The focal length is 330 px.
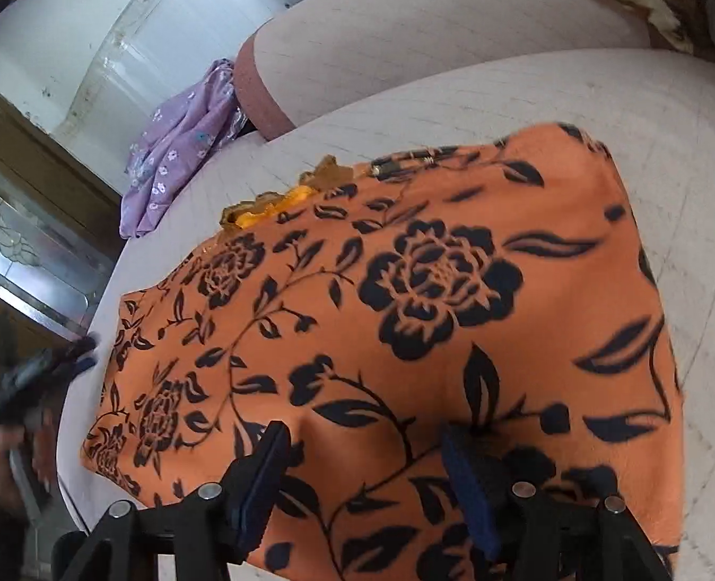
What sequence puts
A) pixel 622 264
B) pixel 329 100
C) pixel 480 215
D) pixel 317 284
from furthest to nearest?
pixel 329 100, pixel 317 284, pixel 480 215, pixel 622 264

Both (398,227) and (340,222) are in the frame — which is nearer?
(398,227)

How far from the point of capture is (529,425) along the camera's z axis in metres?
0.088

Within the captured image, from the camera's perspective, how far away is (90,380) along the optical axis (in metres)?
0.383

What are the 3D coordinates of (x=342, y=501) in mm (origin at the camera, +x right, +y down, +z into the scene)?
(-6, 78, 103)

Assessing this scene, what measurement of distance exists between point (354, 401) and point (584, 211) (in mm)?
134

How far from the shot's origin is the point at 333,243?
19.0cm

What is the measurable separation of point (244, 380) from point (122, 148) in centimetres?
125.7

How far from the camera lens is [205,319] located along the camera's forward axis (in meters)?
0.216

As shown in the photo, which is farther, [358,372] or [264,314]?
[264,314]

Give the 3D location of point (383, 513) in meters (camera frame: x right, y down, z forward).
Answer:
(0.009, 0.078, 0.095)

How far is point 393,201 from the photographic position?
0.194 meters

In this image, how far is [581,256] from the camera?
0.360 feet

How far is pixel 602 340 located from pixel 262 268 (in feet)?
0.642

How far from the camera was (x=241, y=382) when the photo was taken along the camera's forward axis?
0.524ft

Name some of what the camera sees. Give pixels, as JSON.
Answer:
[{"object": "glass-panelled wooden door", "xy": [2, 221]}, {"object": "pale quilted bed", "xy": [676, 152]}]

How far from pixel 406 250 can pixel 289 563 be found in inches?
6.04

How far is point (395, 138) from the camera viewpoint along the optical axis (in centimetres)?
28.7
